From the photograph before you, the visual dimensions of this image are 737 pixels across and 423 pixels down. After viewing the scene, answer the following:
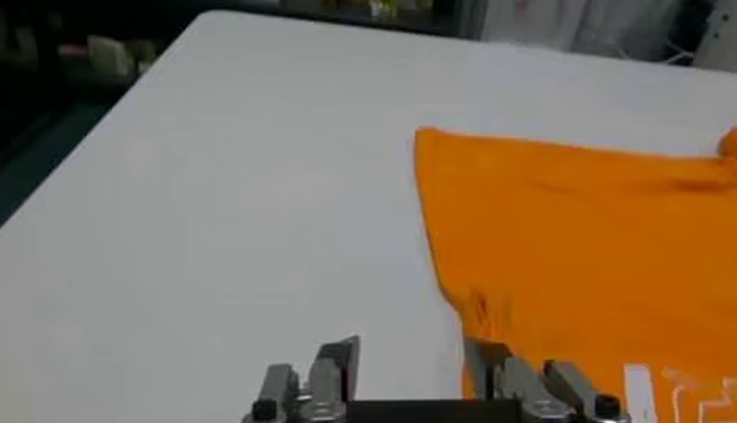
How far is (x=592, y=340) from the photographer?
30.4 cm

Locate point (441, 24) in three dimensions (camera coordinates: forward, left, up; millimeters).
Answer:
(1749, -246, 626)

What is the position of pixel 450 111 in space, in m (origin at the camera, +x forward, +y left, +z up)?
(0.525, -0.084, 0.101)

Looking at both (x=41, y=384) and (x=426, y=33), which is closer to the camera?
(x=41, y=384)

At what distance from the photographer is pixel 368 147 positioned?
46.0 cm

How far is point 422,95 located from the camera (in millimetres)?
549

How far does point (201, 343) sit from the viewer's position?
0.940ft

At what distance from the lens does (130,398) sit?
25.8 centimetres

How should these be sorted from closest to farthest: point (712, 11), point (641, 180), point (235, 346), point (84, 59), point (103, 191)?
1. point (235, 346)
2. point (103, 191)
3. point (641, 180)
4. point (712, 11)
5. point (84, 59)

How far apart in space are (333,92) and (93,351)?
13.54 inches

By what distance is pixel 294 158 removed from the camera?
1.436ft

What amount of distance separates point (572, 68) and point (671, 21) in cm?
159.7

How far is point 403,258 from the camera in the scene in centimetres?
35.2

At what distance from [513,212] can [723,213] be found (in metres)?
0.187

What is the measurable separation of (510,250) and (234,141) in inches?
9.73

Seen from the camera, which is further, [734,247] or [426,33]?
[426,33]

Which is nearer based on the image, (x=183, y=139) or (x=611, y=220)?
(x=611, y=220)

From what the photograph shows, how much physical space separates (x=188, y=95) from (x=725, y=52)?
219.4 cm

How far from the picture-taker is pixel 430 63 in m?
0.616

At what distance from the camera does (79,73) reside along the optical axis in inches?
75.03

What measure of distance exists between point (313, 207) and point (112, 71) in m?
1.832

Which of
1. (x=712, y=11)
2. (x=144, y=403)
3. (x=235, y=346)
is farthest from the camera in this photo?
(x=712, y=11)

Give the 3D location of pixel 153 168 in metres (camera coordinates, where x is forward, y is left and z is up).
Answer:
(0.412, 0.166, 0.033)
